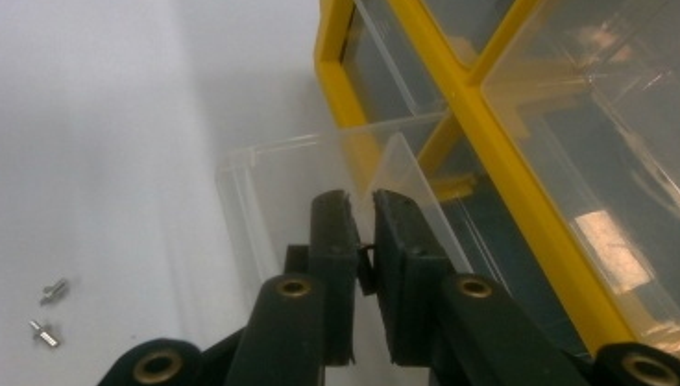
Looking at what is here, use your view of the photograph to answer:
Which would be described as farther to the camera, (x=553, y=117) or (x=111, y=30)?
(x=111, y=30)

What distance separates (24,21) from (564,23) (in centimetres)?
35.3

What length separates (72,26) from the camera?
29.6cm

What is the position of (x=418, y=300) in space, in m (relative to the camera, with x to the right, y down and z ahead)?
(0.015, 0.020, 0.076)

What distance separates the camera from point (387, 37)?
0.708 feet

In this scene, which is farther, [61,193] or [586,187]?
[61,193]

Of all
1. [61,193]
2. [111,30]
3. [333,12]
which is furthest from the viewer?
[111,30]

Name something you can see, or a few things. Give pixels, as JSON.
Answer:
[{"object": "clear drawer", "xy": [281, 200]}]

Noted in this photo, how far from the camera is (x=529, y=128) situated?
0.153 metres

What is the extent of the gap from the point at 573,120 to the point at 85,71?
0.303 metres

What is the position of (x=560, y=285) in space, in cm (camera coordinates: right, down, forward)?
(7.6, 3.2, 14.1)

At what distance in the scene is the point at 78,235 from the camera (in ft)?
0.729

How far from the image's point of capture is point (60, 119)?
10.07 inches

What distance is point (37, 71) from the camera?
27.0 cm

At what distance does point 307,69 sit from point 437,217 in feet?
0.699

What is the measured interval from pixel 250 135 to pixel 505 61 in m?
0.178

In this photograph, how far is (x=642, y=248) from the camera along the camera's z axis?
0.125 m

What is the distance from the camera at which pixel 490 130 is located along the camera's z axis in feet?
0.534
